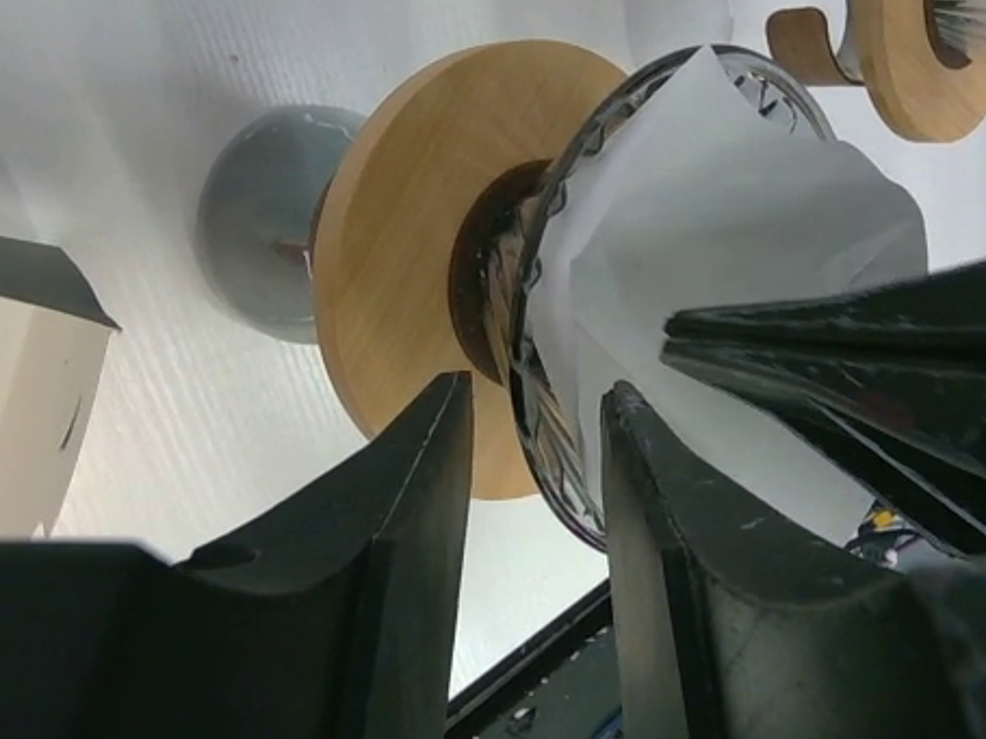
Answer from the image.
> Moving forward 15 centimetres along where it's aimed, does the hand stay short of the round wooden disc at (503,107)? (Y/N)
N
